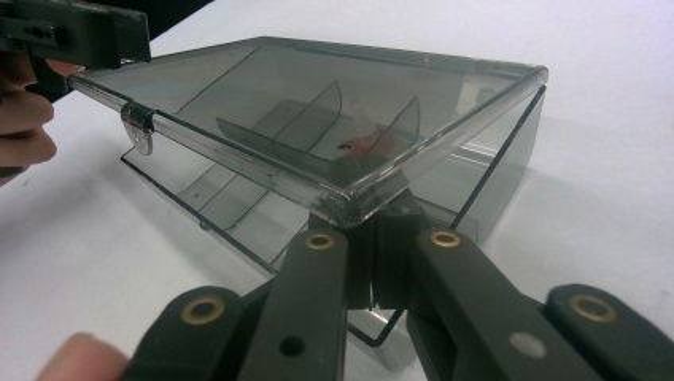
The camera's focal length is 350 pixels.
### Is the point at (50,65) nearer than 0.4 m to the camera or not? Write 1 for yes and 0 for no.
1

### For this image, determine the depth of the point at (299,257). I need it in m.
The depth at the point at (299,257) is 0.068 m.

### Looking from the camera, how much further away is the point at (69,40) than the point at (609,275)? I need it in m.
The front-to-back separation from the point at (609,275) back to the point at (69,40) is 0.021 m.

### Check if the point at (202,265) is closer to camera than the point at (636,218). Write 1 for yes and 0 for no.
0

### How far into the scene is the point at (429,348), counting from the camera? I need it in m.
Seen from the camera, the point at (429,348) lies at a depth of 0.071 m.

